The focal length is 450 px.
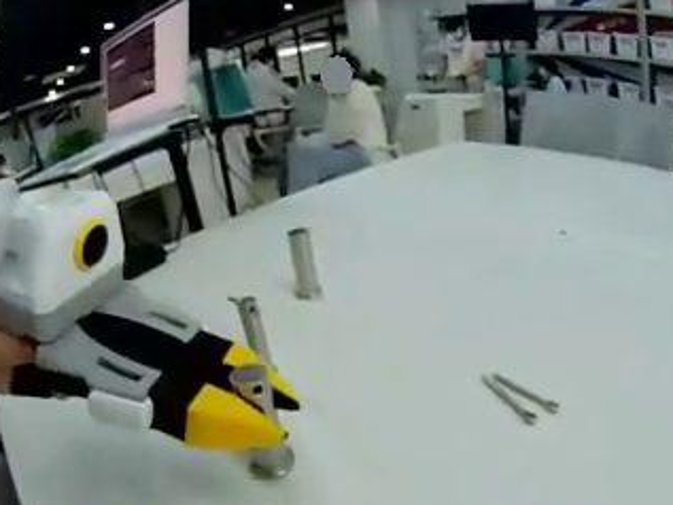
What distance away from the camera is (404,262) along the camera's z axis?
1.545 ft

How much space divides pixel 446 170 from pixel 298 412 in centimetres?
69.4

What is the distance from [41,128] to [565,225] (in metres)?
5.603

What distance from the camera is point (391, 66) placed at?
5.436 metres

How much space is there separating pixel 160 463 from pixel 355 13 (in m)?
6.156

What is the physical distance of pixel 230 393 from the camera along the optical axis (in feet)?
0.664

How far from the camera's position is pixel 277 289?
1.475 feet

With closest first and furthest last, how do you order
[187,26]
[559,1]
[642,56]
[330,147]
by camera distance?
1. [187,26]
2. [330,147]
3. [642,56]
4. [559,1]

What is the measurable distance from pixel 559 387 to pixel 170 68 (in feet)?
2.583

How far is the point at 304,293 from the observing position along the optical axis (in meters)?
0.419

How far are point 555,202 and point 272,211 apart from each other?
0.445 m

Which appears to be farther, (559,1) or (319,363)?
(559,1)

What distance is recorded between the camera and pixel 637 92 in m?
3.971

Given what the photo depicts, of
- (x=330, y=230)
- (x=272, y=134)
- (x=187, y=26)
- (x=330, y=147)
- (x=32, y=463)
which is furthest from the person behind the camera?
(x=272, y=134)

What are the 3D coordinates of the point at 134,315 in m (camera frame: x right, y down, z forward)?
(-0.113, 0.032, 0.233)

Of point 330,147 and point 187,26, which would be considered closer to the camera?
point 187,26

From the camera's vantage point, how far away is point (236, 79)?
190.3 cm

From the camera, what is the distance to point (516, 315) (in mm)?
347

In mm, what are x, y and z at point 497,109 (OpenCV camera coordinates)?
(1520, -1417, 3980)

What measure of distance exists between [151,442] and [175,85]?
677 millimetres

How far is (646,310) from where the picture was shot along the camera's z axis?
32.4 cm

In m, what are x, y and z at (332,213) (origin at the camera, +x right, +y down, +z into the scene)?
(-0.006, -0.060, 0.678)

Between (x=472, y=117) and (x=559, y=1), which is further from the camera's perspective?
(x=559, y=1)
